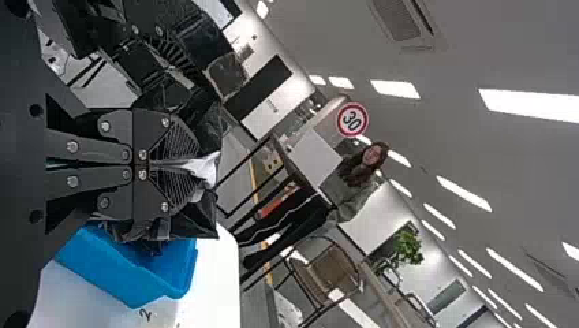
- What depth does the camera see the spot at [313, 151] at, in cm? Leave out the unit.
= 204.4
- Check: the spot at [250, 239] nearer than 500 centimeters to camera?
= yes
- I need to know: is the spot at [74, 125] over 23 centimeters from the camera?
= no
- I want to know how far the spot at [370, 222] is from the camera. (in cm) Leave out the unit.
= 781.0
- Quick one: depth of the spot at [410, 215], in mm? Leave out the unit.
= 8186
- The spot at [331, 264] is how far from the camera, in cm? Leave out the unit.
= 262.1
